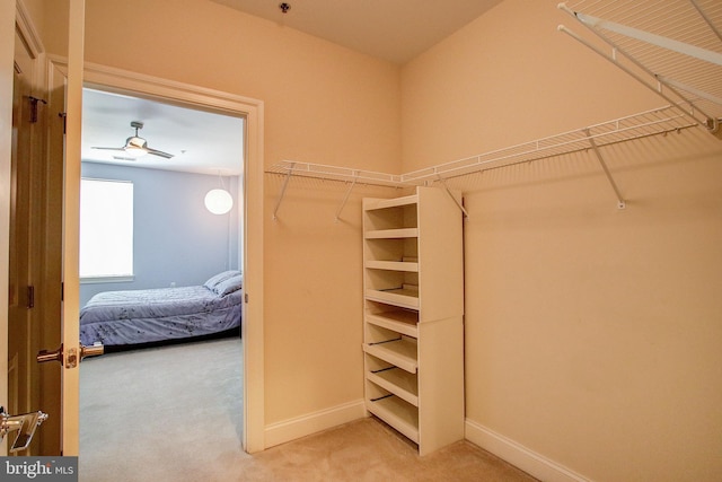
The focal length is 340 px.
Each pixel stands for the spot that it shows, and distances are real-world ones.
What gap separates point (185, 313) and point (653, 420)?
15.5ft

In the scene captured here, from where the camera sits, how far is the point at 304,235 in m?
2.29

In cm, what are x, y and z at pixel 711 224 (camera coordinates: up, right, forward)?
(6, 133, 129)

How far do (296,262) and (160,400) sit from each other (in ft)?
6.12

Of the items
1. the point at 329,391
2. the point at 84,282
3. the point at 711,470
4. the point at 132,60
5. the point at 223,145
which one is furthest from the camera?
the point at 84,282

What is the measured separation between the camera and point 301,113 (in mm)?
2293

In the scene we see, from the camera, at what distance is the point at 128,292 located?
201 inches

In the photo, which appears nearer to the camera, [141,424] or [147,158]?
[141,424]

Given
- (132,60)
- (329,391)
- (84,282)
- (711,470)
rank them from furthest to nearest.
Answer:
(84,282) → (329,391) → (132,60) → (711,470)

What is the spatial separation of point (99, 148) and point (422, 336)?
4.57 metres

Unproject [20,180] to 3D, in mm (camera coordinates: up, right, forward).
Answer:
(259, -1444, 1447)

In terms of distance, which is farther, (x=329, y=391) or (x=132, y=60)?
(x=329, y=391)

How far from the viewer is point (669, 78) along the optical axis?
1195 millimetres

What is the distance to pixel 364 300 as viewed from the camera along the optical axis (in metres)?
2.50

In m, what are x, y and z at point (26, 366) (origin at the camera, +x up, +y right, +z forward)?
(-0.54, -1.44, 1.46)

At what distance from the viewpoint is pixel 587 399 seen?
1.64 m

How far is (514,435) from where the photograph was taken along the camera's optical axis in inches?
76.2

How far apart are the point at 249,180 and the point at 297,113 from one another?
1.89ft

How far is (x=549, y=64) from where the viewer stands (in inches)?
69.7

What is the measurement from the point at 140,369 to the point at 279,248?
8.75 feet

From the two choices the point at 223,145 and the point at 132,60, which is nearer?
the point at 132,60

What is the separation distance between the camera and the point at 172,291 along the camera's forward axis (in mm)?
5305

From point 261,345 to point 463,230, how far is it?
147 cm
